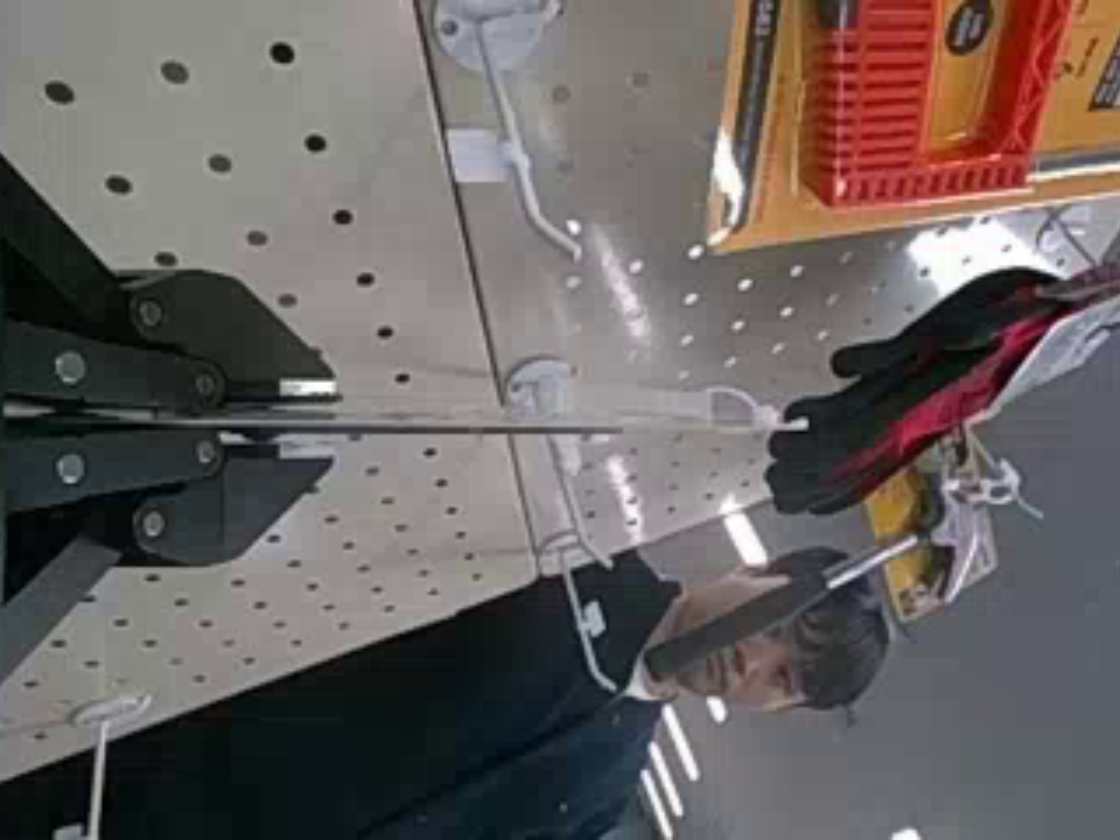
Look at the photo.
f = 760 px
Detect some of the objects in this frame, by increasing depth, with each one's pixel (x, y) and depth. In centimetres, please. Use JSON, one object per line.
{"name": "black and red glove", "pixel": [855, 439], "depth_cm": 33.2}
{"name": "white metal hook", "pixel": [106, 715], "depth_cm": 44.1}
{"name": "black handled tool", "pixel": [778, 607], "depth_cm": 51.3}
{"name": "white metal hook", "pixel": [999, 484], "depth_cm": 54.4}

